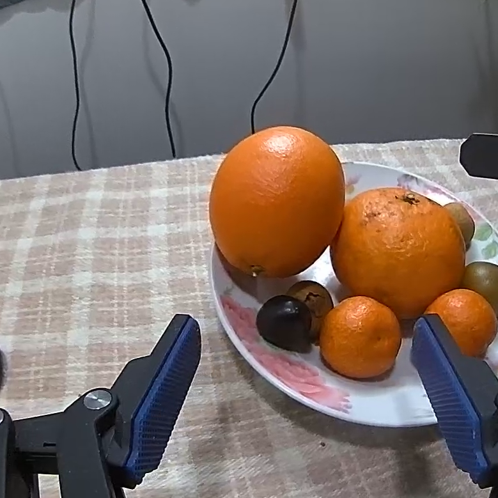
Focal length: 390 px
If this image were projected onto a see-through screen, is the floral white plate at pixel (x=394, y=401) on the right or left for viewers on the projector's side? right
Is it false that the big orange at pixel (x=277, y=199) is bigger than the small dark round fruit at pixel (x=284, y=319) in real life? no
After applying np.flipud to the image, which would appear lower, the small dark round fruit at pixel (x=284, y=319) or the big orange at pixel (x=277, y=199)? the big orange
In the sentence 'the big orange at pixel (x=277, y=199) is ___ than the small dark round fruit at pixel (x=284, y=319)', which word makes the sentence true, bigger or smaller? bigger
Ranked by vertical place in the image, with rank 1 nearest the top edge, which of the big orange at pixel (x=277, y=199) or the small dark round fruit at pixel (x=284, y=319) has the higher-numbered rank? the small dark round fruit
